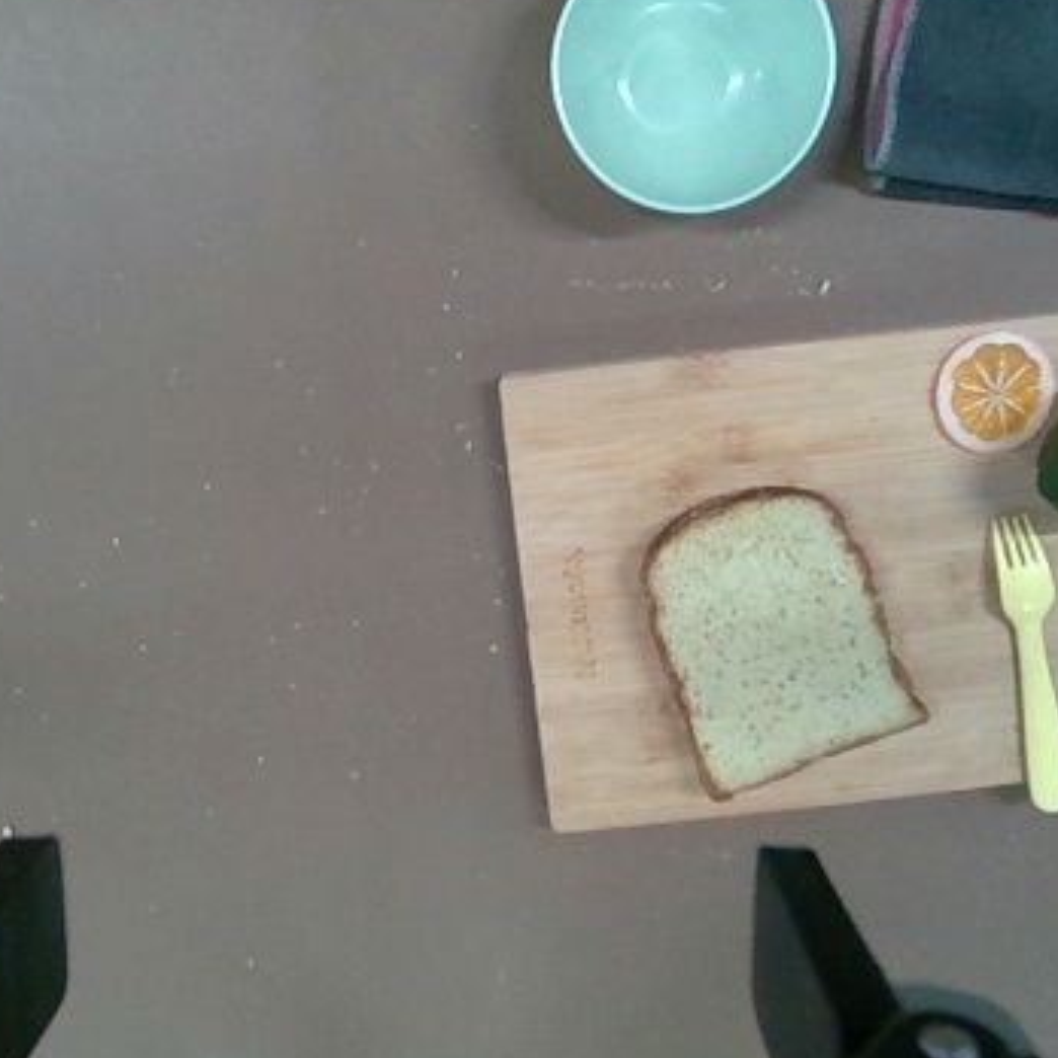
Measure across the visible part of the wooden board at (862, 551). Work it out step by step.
True size ~ 23.6 cm
Opposite edges: (843, 339), (886, 796)
Size in the image = sqrt((886 - 843)**2 + (796 - 339)**2) = 459 px
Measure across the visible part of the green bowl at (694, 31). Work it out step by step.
True size ~ 12.0 cm
Opposite edges: (551, 65), (834, 65)
Size in the image = 834 - 551 = 283 px
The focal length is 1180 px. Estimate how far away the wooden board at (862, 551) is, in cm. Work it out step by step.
Depth = focal length * true size / size in the image = 1180 * 23.6 / 459 = 60.7 cm
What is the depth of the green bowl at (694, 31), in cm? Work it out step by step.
Depth = focal length * true size / size in the image = 1180 * 12.0 / 283 = 50.0 cm
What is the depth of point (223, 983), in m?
0.638
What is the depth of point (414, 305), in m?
0.567
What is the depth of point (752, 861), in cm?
62.2
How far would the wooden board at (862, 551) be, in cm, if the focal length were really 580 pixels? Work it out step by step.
Depth = focal length * true size / size in the image = 580 * 23.6 / 459 = 29.8 cm
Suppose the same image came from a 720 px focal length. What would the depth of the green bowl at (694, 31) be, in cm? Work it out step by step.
Depth = focal length * true size / size in the image = 720 * 12.0 / 283 = 30.5 cm
